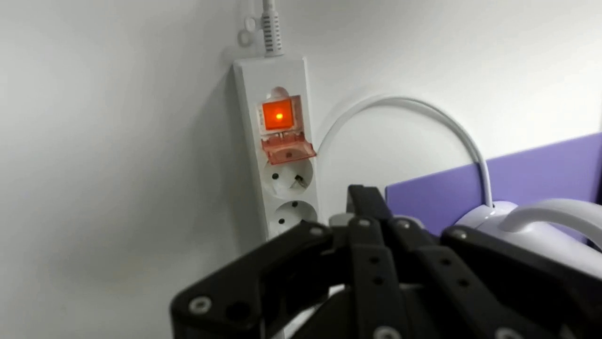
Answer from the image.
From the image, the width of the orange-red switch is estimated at 0.021 m.
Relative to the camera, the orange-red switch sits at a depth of 0.252 m.
